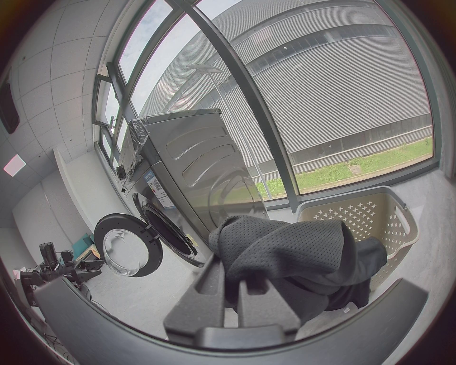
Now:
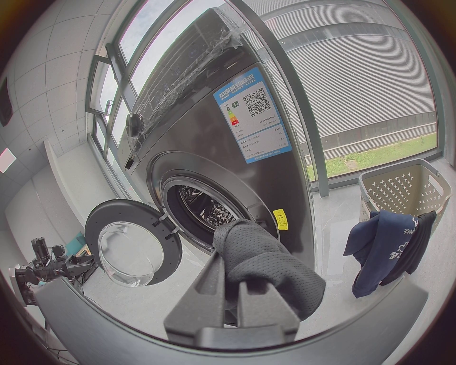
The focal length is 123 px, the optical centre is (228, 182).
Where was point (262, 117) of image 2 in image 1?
[161, 192]
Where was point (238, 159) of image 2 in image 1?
[162, 206]
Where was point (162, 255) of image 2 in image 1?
[148, 254]
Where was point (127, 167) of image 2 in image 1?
[122, 191]
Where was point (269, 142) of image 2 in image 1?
[167, 202]
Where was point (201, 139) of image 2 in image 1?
[147, 193]
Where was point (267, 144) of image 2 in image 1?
[167, 203]
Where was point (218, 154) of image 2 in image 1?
[155, 201]
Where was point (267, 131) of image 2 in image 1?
[164, 198]
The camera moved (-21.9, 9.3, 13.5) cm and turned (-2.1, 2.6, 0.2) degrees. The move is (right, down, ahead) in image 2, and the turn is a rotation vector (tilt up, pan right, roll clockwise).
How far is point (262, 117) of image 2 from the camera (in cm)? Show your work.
In image 1: (161, 192)
Lens distortion: too large to triangulate
Estimated depth ≈ 13.6 cm
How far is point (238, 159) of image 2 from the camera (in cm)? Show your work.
In image 1: (162, 206)
Lens distortion: too large to triangulate
Estimated depth ≈ 18.3 cm
